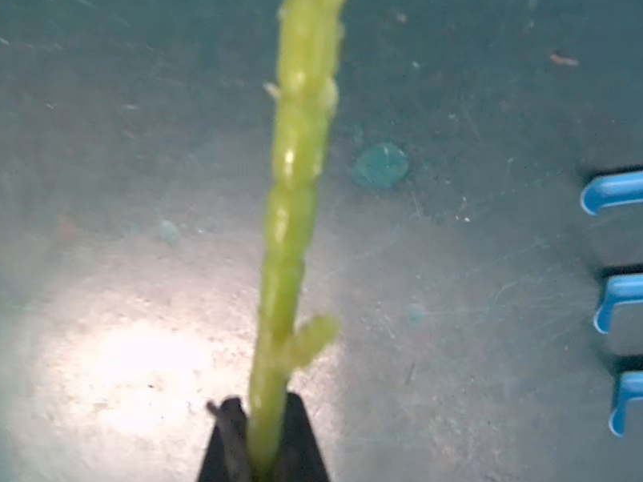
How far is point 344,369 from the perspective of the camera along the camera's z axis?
0.728 feet

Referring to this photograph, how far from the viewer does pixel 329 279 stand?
0.211 metres

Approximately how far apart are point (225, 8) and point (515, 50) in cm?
10.0

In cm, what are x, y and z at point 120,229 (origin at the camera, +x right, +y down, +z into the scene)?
(-8.2, -0.5, 21.2)

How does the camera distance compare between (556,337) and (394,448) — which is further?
(394,448)

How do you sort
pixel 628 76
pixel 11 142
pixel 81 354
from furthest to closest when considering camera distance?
pixel 81 354 → pixel 11 142 → pixel 628 76

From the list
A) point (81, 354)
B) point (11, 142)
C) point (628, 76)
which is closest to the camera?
point (628, 76)

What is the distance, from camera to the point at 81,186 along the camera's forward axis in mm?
207

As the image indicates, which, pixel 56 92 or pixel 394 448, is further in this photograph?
pixel 394 448

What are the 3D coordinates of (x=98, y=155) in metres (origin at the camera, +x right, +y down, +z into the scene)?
(-0.089, -0.031, 0.203)

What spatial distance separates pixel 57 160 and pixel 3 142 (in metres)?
0.025

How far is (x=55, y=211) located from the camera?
0.212m

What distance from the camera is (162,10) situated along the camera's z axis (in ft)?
0.601

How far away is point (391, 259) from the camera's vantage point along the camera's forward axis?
0.678 feet

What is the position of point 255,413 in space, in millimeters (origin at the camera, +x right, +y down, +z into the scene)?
(-11, 26, 94)

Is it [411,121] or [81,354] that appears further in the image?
[81,354]

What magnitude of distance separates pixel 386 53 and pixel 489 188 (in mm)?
56

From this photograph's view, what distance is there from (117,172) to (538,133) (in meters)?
0.154

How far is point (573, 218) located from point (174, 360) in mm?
158

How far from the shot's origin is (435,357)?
21.7cm

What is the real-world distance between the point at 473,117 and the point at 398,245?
5.0cm

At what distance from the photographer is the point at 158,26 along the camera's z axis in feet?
0.607

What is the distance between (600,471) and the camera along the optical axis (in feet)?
0.741
